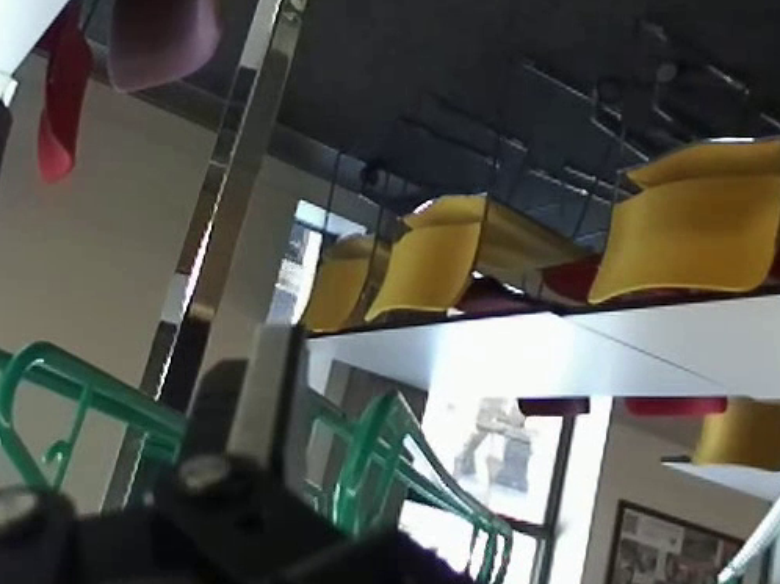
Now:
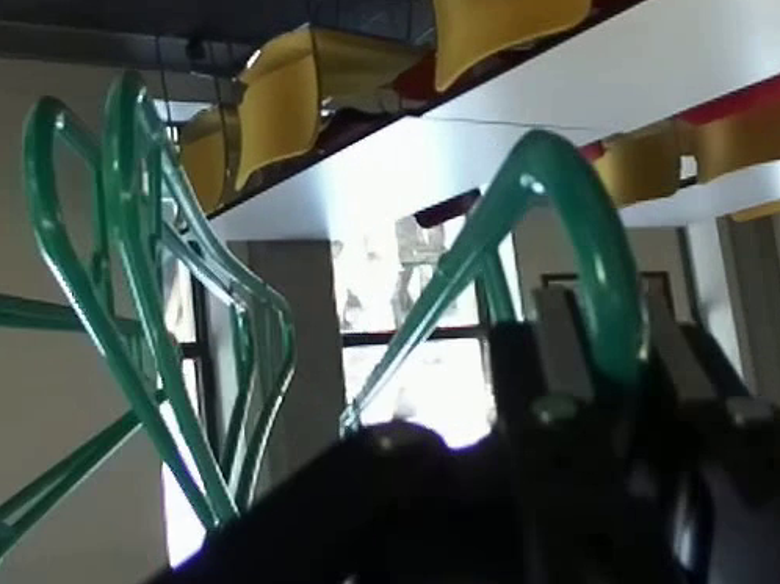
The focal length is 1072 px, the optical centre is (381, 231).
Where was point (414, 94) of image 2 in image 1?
[561, 290]
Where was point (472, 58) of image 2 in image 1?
[633, 285]
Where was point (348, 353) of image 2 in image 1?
[407, 506]
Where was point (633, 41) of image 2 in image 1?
out of view
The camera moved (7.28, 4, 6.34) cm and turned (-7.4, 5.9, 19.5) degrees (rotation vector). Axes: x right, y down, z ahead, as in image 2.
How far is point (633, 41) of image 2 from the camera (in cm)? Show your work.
In image 1: out of view, so can't triangulate
Depth by eye ≈ 229.5 cm
